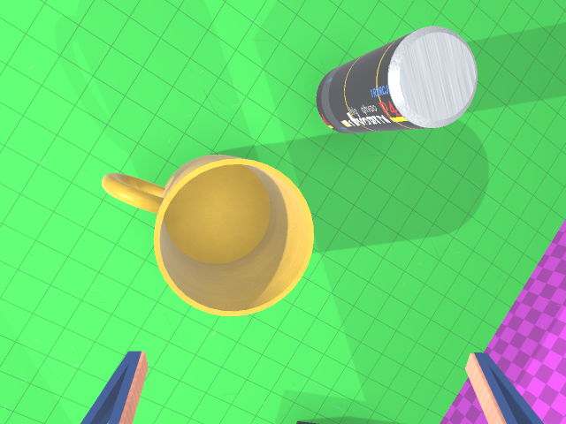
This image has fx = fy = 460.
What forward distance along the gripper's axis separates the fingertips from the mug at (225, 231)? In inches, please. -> 8.4
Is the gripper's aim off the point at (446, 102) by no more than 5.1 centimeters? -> No
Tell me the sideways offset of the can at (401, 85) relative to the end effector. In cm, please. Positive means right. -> 5.6
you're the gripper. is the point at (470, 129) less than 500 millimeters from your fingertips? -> Yes
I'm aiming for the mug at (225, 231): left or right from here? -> left
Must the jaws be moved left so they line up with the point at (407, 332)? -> No
